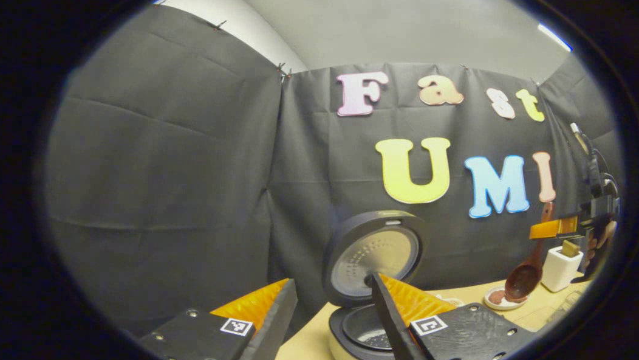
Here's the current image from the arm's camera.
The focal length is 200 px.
[INFO] the spot at pixel (427, 53) z-depth (m): 1.85
[INFO] estimated depth of the spot at pixel (304, 62) (m): 2.61
[INFO] the spot at pixel (433, 131) depth (from camera) (m): 0.78
